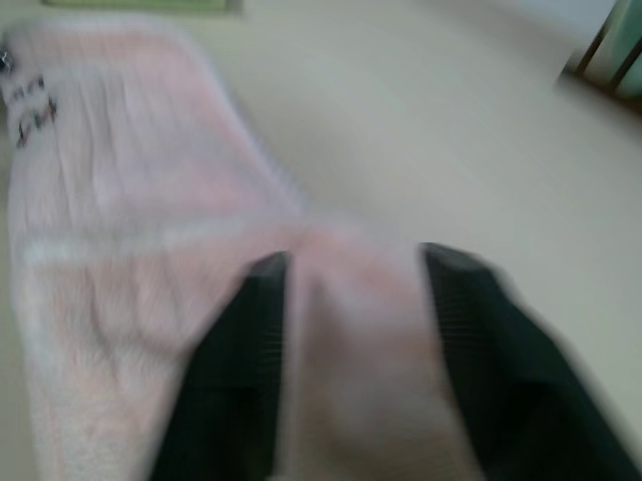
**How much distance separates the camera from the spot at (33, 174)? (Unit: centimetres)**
15.9 centimeters

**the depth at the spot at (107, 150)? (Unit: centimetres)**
17.8 centimeters

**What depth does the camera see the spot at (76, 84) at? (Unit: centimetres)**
20.6 centimeters

